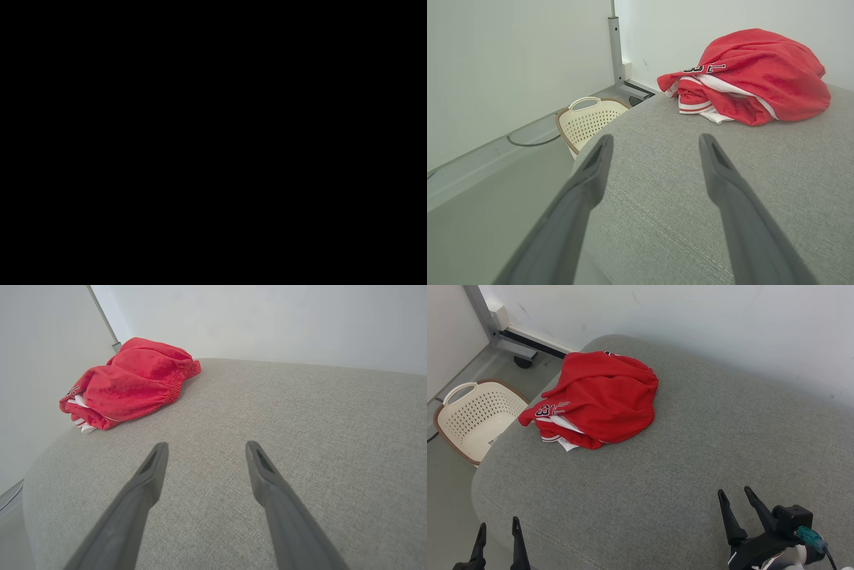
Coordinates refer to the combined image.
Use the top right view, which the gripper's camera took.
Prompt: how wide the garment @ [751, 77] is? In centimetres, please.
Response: That'd be about 26.6 centimetres.

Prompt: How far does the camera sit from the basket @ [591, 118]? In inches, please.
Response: Depth: 32.5 inches.

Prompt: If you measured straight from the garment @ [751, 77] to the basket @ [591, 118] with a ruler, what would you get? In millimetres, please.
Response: approx 652 millimetres

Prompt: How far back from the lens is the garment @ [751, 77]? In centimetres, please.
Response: Roughly 29.0 centimetres from the viewpoint.

